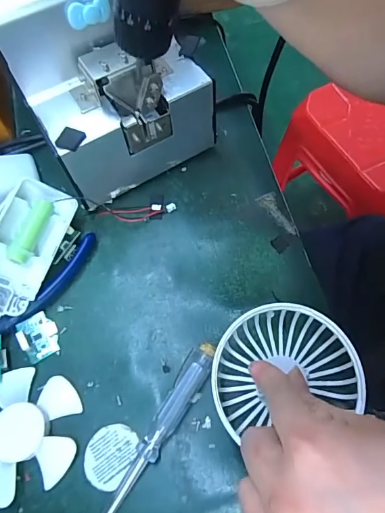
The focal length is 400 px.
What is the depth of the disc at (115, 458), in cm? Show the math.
Edge pixels: (125, 424), (92, 485)
Real size ≈ 4.3 cm
Apparent size = √((125 - 92)² + (485 - 424)²) = 69 px
Depth = focal length × real size / apparent size = 400 × 4.3 / 69 = 24.9 cm
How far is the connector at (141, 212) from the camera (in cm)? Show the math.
Edge pixels: (95, 215), (175, 209)
Real size ≈ 6.6 cm
Apparent size = √((175 - 95)² + (215 - 209)²) = 80 px
Depth = focal length × real size / apparent size = 400 × 6.6 / 80 = 33.0 cm
